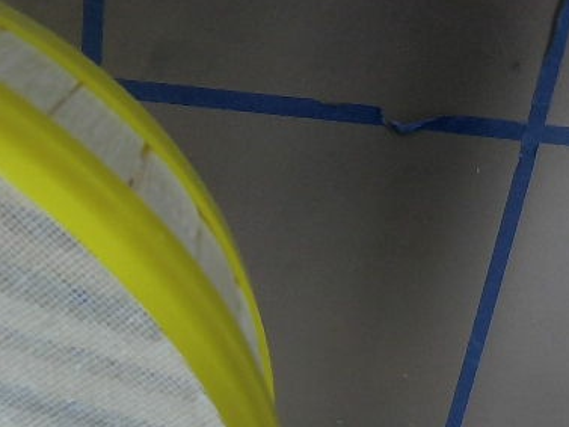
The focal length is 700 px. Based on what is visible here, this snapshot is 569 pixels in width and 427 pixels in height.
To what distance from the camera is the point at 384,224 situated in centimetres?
39.8

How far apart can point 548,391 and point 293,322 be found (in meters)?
0.171

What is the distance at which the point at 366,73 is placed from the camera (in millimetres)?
371

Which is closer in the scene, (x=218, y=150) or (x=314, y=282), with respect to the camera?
(x=218, y=150)

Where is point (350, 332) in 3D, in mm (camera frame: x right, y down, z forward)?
(39, 71, 416)

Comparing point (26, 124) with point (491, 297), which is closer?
point (26, 124)

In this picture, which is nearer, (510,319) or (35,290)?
(35,290)

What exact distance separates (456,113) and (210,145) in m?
0.132

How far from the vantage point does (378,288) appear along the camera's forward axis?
1.343 ft

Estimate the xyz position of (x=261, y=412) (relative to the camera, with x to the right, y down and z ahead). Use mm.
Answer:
(-4, 36, 123)

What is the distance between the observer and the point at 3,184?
0.132 metres

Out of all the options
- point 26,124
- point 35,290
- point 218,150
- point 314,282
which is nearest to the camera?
point 26,124

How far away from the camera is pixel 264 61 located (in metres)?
0.362

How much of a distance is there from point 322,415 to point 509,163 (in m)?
0.185

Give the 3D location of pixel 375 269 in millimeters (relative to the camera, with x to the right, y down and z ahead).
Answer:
(52, 32, 405)

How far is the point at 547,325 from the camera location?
431mm

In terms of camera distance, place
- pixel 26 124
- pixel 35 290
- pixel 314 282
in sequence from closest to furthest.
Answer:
pixel 26 124, pixel 35 290, pixel 314 282

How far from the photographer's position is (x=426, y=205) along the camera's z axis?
398 mm

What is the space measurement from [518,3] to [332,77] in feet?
0.328

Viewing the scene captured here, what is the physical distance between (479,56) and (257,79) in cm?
11.6

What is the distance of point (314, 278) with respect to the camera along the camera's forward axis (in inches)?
15.82

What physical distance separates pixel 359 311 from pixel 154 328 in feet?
0.885

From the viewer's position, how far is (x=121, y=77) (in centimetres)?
35.4
